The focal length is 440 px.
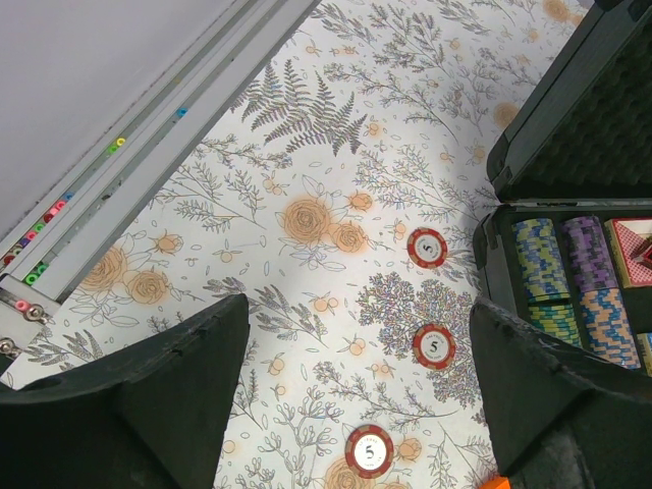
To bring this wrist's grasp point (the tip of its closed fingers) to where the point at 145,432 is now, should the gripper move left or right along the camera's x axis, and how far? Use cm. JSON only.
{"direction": "left", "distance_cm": 4.3}

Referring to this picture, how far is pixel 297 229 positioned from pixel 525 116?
0.209 metres

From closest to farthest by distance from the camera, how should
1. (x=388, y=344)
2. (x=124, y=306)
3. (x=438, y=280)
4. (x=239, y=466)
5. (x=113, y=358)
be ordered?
(x=113, y=358) → (x=239, y=466) → (x=124, y=306) → (x=388, y=344) → (x=438, y=280)

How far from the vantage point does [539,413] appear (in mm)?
85

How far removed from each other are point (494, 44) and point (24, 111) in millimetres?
477

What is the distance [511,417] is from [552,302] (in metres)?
0.287

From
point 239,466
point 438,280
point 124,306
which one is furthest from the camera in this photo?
point 438,280

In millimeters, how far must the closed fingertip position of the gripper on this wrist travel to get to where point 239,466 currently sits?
245

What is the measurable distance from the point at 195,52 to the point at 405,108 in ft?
0.750

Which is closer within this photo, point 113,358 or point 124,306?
point 113,358

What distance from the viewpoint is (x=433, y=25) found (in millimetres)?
500

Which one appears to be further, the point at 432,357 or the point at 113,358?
the point at 432,357

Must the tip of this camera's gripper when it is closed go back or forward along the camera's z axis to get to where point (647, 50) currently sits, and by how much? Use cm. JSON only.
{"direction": "forward", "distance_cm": 9.1}

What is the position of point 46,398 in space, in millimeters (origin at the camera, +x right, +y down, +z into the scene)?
(-38, 21, 63)

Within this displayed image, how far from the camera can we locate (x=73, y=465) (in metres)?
0.063

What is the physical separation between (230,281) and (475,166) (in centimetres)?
27.2

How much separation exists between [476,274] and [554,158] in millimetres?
133

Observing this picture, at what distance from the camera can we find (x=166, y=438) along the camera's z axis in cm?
8.9

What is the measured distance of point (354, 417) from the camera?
13.94 inches

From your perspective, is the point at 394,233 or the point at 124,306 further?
the point at 394,233

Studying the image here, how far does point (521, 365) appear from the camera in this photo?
95 mm

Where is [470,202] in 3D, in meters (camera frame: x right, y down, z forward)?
(0.147, -0.043, 0.435)

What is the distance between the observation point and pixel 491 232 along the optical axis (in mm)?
377

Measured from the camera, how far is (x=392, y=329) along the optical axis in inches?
15.02

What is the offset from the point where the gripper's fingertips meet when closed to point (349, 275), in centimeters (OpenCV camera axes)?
(1.1, 0.7, 24.1)

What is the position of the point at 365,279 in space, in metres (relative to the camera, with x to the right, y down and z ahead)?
(0.036, 0.032, 0.391)

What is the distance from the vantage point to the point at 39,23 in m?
0.308
